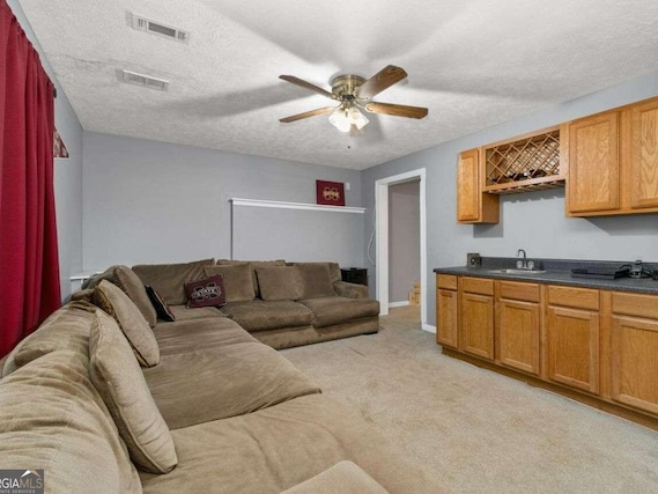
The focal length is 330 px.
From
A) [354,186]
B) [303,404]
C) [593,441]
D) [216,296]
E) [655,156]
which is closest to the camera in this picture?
[303,404]

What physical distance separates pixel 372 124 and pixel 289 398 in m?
2.99

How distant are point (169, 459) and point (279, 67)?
2445mm

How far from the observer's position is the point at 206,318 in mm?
3210

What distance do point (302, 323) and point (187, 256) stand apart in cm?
190

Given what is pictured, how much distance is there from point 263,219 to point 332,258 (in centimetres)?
134

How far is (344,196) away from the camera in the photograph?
18.8ft

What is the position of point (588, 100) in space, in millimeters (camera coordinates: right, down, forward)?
(2287, -1294, 2866)

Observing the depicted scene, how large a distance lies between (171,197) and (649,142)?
4854mm

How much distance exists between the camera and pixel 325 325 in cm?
397

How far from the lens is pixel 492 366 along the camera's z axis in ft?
10.1

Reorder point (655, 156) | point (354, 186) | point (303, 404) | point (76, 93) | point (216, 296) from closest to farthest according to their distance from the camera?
point (303, 404) < point (655, 156) < point (76, 93) < point (216, 296) < point (354, 186)

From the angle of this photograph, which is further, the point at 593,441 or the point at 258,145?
the point at 258,145

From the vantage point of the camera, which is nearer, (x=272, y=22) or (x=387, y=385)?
(x=272, y=22)

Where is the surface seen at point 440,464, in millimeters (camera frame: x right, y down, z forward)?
(595, 1161, 1763)

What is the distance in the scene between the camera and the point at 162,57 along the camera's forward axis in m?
2.39

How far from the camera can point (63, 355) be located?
1029 millimetres

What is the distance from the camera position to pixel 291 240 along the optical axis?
520 cm

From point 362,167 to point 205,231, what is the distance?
108 inches

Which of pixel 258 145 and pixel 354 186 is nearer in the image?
pixel 258 145

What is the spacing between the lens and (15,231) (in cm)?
148

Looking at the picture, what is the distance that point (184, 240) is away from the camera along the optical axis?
452cm

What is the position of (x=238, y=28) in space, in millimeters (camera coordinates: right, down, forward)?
(-541, -1320, 2038)
